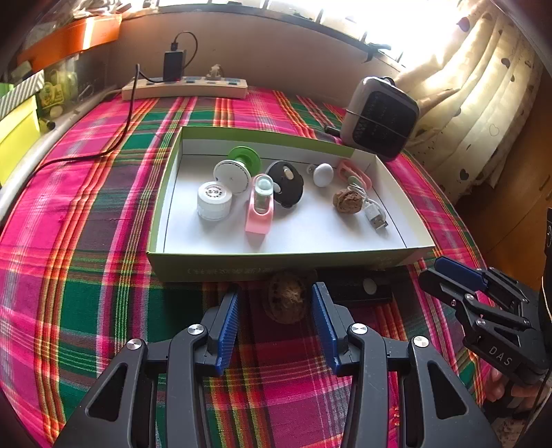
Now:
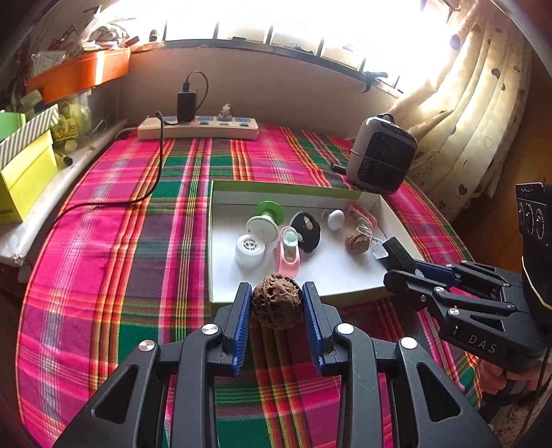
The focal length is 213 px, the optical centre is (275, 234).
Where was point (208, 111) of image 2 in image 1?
[197, 72]
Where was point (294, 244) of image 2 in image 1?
[268, 193]
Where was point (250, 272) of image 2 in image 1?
[213, 225]
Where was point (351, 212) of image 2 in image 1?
[342, 170]
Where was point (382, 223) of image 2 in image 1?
[377, 186]
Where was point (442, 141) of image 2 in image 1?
[446, 121]
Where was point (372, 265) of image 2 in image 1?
[364, 228]
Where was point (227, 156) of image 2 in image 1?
[209, 111]
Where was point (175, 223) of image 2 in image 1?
[140, 173]
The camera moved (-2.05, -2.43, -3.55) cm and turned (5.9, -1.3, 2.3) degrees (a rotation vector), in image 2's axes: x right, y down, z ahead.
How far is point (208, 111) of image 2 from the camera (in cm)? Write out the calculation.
Same point in image 1: (197, 72)
Lens distortion: too large to triangulate
Depth by eye ≈ 47.2 cm
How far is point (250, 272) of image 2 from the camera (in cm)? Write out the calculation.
Same point in image 1: (213, 225)
Lens distortion: small
Without the rotation = (213, 225) rotated by (-5.9, 1.3, -2.3) degrees = (218, 249)
Parallax in x = 218 - 250 = -32 px
Pixels from centre = 218 - 275 = -57 px
Depth = (focal length × move right - pixels from centre × move ahead) / parallax = (213 × (-2.05) - (-57) × (-3.55)) / (-32) = (-436.65 - 202.35) / (-32) = -639 / (-32) = 20.0 cm
